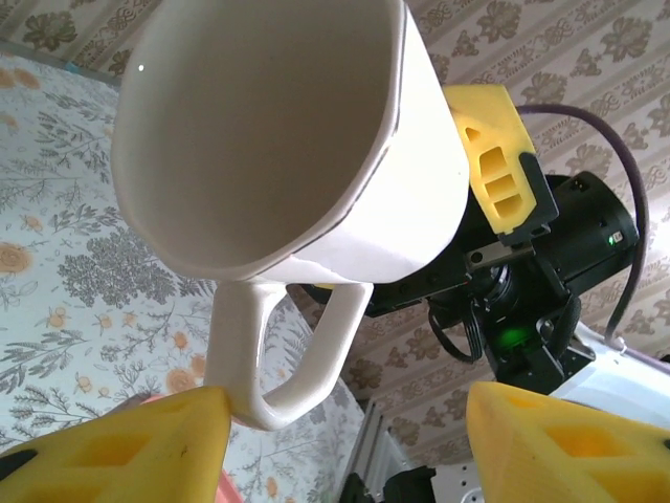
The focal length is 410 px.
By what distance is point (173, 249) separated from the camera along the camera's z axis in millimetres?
91

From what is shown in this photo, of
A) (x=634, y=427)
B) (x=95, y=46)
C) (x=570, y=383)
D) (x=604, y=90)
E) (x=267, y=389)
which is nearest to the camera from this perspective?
(x=634, y=427)

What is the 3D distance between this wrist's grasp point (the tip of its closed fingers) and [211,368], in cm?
3.2

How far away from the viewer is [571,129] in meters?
0.676

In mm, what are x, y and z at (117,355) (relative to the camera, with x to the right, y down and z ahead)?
(-216, 101, 395)

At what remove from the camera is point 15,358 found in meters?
0.318

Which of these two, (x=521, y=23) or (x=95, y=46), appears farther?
(x=521, y=23)

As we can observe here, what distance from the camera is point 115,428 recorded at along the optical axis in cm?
7.1

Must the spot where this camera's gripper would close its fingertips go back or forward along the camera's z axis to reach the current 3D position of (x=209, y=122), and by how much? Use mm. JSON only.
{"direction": "forward", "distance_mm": 19}

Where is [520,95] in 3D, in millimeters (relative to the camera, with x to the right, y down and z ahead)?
(309, -264, 685)

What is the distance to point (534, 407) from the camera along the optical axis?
0.076m

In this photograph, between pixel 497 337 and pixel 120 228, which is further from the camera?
pixel 120 228

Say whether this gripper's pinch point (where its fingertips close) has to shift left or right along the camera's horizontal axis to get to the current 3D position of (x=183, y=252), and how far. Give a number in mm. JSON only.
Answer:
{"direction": "left", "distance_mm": 36}

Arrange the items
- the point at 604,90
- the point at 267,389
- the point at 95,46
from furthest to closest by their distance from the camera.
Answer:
the point at 604,90
the point at 95,46
the point at 267,389

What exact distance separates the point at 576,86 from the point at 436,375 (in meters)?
0.562

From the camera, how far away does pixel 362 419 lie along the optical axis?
29.65 inches

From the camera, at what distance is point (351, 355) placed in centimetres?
82.8

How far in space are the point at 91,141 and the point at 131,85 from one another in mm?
512

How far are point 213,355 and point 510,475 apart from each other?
0.066 metres

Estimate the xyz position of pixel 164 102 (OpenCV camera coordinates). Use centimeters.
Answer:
(-4.6, -3.9, 10.7)

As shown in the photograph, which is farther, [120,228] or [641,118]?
[641,118]

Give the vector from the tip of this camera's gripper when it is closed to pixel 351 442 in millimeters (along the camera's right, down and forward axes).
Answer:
(19, 284, 584)

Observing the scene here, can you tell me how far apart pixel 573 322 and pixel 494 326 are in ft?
0.169

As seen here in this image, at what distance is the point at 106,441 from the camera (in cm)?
7.0

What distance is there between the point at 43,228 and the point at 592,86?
2.582 feet

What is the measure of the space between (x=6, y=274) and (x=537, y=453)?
0.425 m

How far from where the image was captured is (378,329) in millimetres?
801
